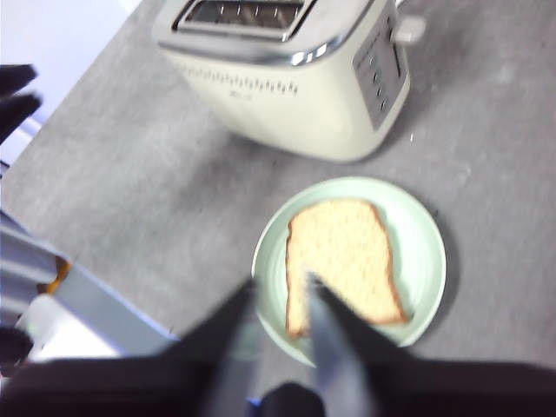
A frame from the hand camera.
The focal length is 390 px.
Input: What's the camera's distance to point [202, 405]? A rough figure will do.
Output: Along the camera's viewing axis, point [202, 405] is 0.06 metres out.
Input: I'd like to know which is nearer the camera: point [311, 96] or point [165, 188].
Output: Point [311, 96] and point [165, 188] differ in depth, and the closer of them is point [311, 96].
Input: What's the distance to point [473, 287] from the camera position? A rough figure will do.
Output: Point [473, 287] has a depth from the camera of 0.37 metres.
